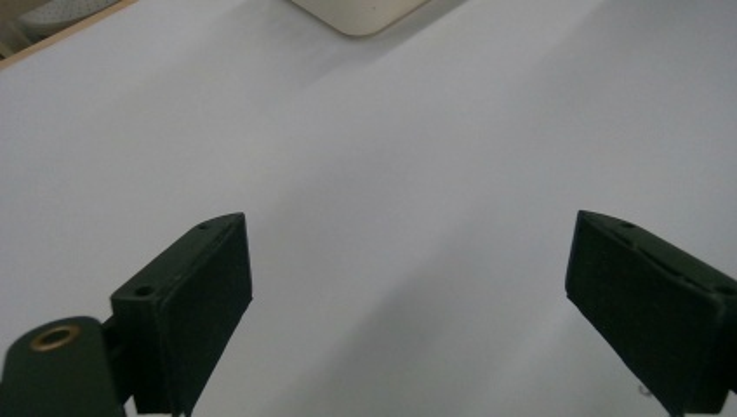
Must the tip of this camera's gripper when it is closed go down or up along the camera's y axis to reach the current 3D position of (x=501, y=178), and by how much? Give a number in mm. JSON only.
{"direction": "up", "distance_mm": 22}

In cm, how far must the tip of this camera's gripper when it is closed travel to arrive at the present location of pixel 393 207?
6.7

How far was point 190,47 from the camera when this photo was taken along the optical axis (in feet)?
0.92

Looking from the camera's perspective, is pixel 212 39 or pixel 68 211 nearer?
pixel 68 211

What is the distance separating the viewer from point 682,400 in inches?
2.63

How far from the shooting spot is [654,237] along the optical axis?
79 mm

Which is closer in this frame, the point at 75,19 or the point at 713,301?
the point at 713,301

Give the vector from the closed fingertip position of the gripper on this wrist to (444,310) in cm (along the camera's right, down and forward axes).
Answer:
(2.1, 3.3, 3.8)

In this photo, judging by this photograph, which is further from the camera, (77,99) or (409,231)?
(77,99)

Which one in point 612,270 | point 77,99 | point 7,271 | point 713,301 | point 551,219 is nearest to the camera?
point 713,301

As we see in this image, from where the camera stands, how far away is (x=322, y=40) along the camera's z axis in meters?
0.26

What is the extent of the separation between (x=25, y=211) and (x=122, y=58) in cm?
13.6

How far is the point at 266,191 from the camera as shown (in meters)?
0.20

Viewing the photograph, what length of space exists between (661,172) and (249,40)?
0.866 feet

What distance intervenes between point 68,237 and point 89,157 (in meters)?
0.06

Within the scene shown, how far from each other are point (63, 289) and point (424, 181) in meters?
0.18

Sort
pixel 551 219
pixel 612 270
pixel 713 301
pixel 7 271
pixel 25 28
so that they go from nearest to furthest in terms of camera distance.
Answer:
pixel 713 301 → pixel 612 270 → pixel 551 219 → pixel 7 271 → pixel 25 28

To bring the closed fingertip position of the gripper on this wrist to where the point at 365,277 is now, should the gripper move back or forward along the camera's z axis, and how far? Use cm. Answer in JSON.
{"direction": "forward", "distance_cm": 5.1}

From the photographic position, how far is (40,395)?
5.1 cm

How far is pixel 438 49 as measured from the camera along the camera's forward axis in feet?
0.78

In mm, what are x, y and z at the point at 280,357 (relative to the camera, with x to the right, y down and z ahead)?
(-35, 60, 151)

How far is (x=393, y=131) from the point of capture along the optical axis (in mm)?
206

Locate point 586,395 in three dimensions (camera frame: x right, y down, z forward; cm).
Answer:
(7.5, 6.5, 12.9)

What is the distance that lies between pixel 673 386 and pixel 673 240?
0.11m

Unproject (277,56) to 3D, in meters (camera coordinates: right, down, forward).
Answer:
(-0.063, -0.104, 0.257)

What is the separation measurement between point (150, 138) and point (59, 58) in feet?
0.49

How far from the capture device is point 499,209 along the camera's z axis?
0.17m
